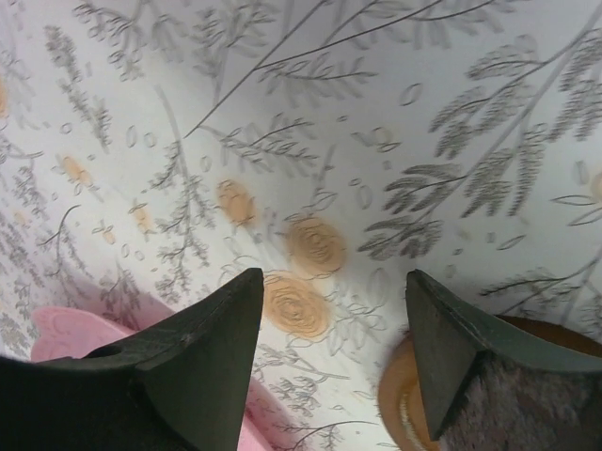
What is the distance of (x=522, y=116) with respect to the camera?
0.347 feet

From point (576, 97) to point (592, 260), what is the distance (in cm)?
5.0

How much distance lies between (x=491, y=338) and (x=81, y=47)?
0.189 m

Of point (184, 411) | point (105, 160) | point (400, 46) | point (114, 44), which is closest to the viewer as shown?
point (184, 411)

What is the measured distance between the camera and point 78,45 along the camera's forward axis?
0.581 feet

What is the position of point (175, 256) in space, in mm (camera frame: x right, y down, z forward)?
(-65, 17, 219)

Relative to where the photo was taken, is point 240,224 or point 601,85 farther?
point 240,224

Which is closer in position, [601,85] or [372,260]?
[601,85]

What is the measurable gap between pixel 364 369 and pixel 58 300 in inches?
9.91

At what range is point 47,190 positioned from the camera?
24.9 cm

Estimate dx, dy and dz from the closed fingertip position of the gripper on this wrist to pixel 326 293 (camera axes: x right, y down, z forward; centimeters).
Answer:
(-0.1, 1.0, 2.8)

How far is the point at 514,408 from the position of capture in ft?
0.189

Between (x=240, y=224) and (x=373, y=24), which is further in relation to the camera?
(x=240, y=224)

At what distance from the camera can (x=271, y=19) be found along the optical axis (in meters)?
0.129

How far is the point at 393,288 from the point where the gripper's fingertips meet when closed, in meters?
0.026

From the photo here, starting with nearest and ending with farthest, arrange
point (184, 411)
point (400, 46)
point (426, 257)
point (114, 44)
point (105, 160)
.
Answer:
1. point (184, 411)
2. point (400, 46)
3. point (426, 257)
4. point (114, 44)
5. point (105, 160)

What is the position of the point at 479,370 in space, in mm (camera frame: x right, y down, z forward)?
(33, 27, 72)

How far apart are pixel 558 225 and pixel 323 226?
0.081 meters

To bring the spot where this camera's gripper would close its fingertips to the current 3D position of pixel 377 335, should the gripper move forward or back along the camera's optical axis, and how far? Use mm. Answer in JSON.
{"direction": "forward", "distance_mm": 26}

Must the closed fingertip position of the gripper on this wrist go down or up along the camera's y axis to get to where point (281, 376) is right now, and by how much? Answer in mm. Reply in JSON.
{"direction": "down", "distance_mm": 64}

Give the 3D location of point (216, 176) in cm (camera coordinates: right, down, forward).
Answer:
(-3.5, -2.1, 17.5)

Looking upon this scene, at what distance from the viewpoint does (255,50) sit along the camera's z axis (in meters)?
0.137

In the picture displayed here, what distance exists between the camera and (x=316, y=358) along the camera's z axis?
0.668 ft

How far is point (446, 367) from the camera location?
93 mm

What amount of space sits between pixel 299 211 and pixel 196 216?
2.29 inches

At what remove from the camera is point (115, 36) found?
16.4cm

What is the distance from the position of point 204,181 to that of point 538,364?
5.86 inches
